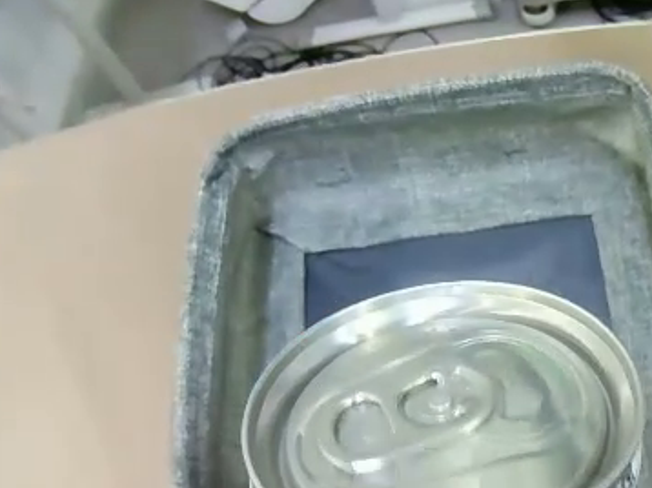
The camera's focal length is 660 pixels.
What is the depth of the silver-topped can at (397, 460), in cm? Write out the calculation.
True size ≈ 6.0 cm
Edges: (250, 486), (643, 418)
Size in the image = √((643 − 250)² + (486 − 418)²) = 399 px
Distance from the camera = focal length × true size / size in the image = 660 × 6.0 / 399 = 9.9 cm
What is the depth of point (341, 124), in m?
0.324
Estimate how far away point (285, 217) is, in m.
0.365
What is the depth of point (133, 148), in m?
0.445
